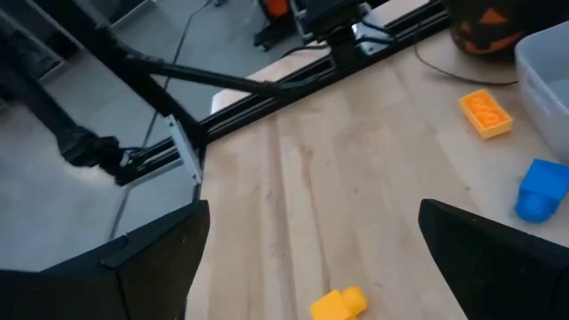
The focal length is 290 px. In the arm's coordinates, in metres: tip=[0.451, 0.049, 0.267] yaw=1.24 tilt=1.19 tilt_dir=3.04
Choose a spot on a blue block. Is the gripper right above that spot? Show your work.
Blue block: at (544, 187)
Going straight down, the gripper lands: below the image
Gap right in the image ~ 0.146 m
Gap up in the image ~ 0.109 m
Image right, in the arm's axes = (cos(yaw), sin(yaw)) = (cos(1.24), sin(1.24)) = (0.325, 0.946)
Image up, in the arm's axes = (-sin(yaw), cos(yaw)) = (-0.946, 0.325)
Move = gap right * image right + gap up * image up = 0.146 * (0.325, 0.946) + 0.109 * (-0.946, 0.325) = (-0.056, 0.174) m
Target = tip + move = (0.451, 0.049) + (-0.056, 0.174) = (0.395, 0.223) m
Distance to move = sqrt((-0.056)**2 + 0.174**2) = 0.183 m
Lined up (within 0.02 m)? 0.183 >= 0.02, so no
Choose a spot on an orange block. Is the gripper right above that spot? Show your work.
Orange block: at (491, 120)
Going straight down, the gripper lands: below the image
Gap right in the image ~ 0.150 m
Gap up in the image ~ 0.221 m
Image right, in the arm's axes = (cos(yaw), sin(yaw)) = (cos(1.24), sin(1.24)) = (0.325, 0.946)
Image up, in the arm's axes = (-sin(yaw), cos(yaw)) = (-0.946, 0.325)
Move = gap right * image right + gap up * image up = 0.150 * (0.325, 0.946) + 0.221 * (-0.946, 0.325) = (-0.160, 0.214) m
Target = tip + move = (0.451, 0.049) + (-0.160, 0.214) = (0.291, 0.263) m
Distance to move = sqrt((-0.160)**2 + 0.214**2) = 0.267 m
Lined up (within 0.02 m)? 0.267 >= 0.02, so no
